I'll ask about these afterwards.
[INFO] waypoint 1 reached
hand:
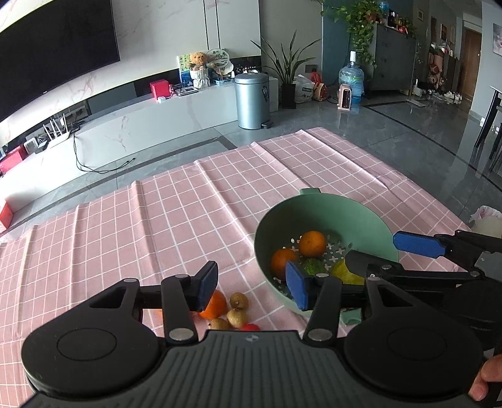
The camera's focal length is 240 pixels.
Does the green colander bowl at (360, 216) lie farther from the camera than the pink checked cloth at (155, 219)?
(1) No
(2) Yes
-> (1) No
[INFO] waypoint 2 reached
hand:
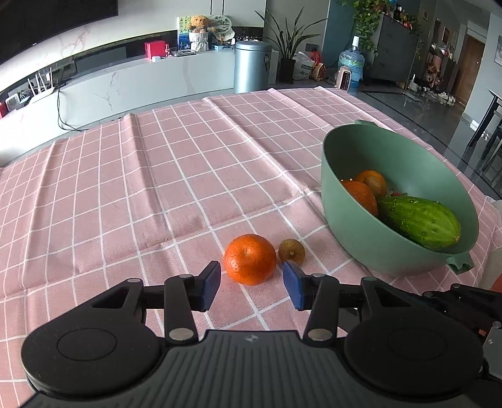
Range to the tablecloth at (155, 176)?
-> 0.3 m
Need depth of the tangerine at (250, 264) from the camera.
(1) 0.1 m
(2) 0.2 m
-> (2) 0.2 m
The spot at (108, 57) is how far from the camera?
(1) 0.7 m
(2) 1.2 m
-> (2) 1.2 m
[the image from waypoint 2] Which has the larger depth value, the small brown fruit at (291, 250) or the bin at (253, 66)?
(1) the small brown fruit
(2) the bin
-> (2) the bin
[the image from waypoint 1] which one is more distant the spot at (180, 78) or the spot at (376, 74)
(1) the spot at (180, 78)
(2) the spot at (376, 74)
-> (2) the spot at (376, 74)
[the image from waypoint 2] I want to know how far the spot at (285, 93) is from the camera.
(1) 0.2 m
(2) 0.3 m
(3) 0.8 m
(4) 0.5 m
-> (4) 0.5 m
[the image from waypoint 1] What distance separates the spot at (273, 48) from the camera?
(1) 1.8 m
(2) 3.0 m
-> (1) 1.8 m
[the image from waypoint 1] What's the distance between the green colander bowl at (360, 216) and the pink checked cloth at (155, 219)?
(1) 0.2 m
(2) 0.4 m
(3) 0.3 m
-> (2) 0.4 m
